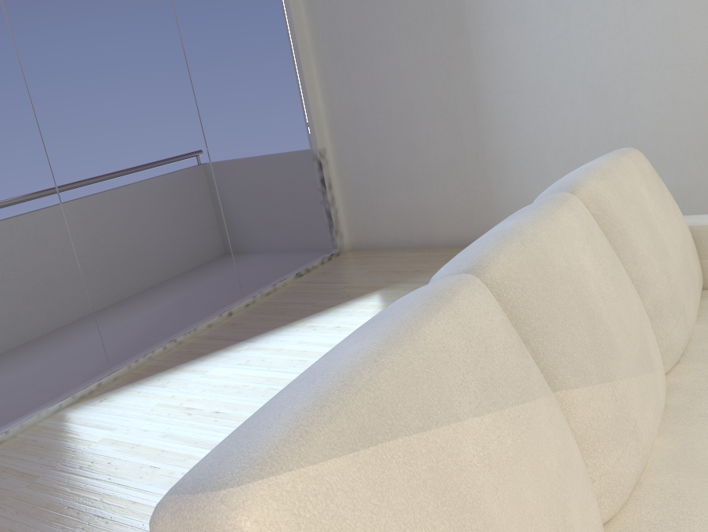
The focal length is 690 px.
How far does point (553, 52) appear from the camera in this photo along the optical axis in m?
3.90

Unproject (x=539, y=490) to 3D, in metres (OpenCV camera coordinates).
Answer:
(0.25, 0.30, 0.94)

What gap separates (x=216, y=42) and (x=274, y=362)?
6.51 ft

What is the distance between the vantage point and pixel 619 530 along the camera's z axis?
1.18m

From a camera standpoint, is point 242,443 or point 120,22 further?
point 120,22

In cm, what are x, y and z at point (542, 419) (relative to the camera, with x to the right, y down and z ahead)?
(28, 23, 102)

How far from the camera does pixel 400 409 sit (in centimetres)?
81

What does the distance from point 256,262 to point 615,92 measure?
2.31 meters

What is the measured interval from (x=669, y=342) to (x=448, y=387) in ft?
3.24

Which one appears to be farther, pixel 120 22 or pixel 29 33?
pixel 120 22

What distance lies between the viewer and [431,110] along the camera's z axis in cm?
441

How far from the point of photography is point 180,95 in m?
3.82

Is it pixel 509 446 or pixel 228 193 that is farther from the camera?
pixel 228 193

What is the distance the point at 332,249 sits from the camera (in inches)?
196

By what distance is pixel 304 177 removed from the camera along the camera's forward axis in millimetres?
4735

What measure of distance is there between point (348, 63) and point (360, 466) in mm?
4187

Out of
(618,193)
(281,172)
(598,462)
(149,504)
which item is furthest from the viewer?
(281,172)

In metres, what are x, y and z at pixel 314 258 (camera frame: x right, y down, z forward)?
(-0.27, -0.05, 4.82)

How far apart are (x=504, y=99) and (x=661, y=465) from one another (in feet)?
10.4

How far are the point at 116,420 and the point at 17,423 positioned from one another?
463 mm

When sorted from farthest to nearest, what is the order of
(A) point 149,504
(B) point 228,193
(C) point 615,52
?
(B) point 228,193 > (C) point 615,52 > (A) point 149,504

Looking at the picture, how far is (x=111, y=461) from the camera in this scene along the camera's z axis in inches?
102

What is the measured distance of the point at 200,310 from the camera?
3.93 m
